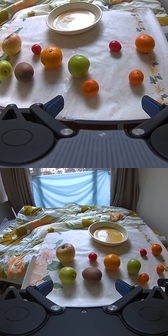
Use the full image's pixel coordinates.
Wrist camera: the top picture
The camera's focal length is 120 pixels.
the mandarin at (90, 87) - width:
36 mm.
